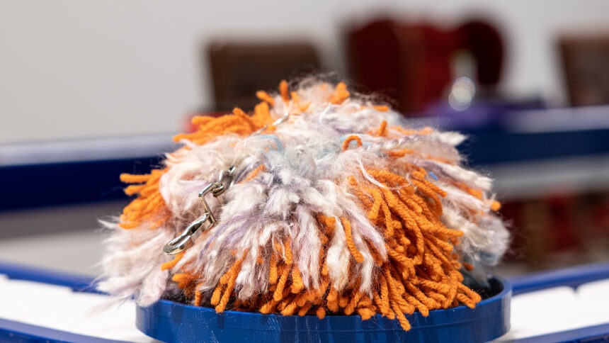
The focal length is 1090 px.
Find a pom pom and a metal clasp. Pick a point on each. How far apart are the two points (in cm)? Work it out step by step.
Pom pom: pixel (311, 212), depth ≈ 34.7 cm
Metal clasp: pixel (204, 218), depth ≈ 35.3 cm
Difference across the image ≈ 3.5 cm
Depth difference = 35.3 − 34.7 = 0.6 cm
Total distance = √(difference across the image² + depth difference²) = √(3.5² + 0.6²) = 3.6 cm
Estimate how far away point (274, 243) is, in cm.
34.2
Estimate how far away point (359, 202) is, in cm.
34.9
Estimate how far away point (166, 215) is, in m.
0.374
